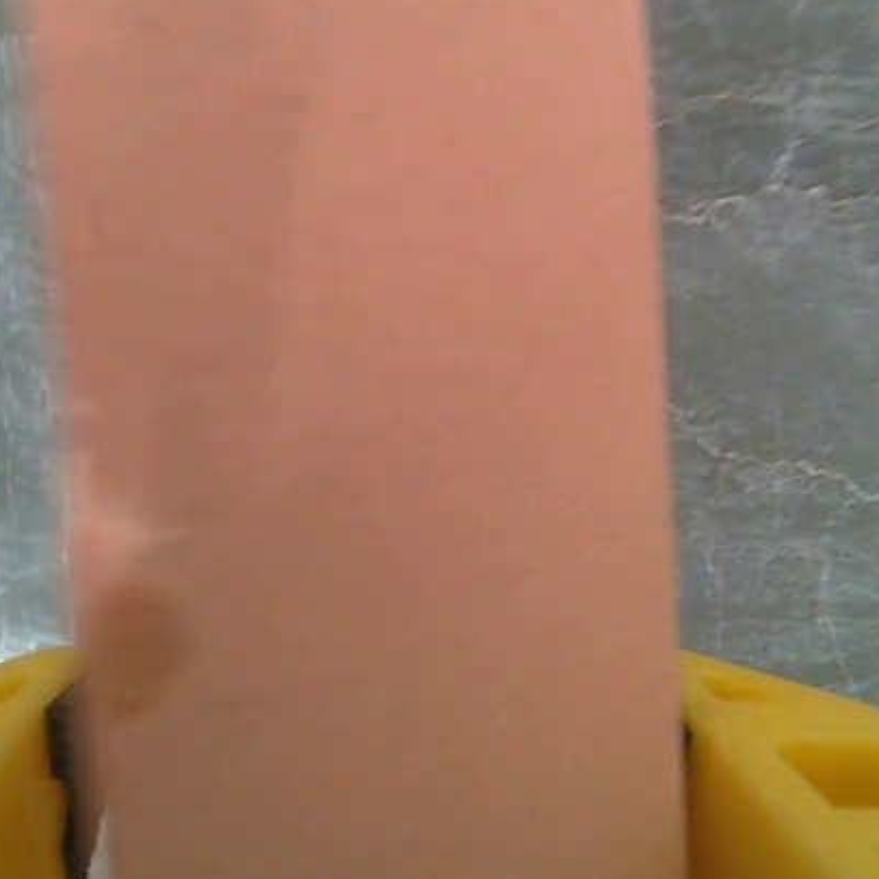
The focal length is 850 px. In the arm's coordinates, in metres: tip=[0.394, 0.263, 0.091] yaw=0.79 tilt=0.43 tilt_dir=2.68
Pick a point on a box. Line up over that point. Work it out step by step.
Box: at (340, 397)
Spot straight below the gripper: (362, 683)
Gap right in the image ~ 0.003 m
Gap up in the image ~ 0.034 m
Image right, in the arm's axes = (cos(yaw), sin(yaw)) = (cos(0.79), sin(0.79)) = (0.704, 0.710)
Image up, in the arm's axes = (-sin(yaw), cos(yaw)) = (-0.710, 0.704)
Move = gap right * image right + gap up * image up = 0.003 * (0.704, 0.710) + 0.034 * (-0.710, 0.704) = (-0.022, 0.026) m
New position = tip + move = (0.394, 0.263) + (-0.022, 0.026) = (0.372, 0.289) m
Length of the move = sqrt((-0.022)**2 + 0.026**2) = 0.034 m
Lined up to begin with (within 0.02 m)? 0.034 >= 0.02, so no
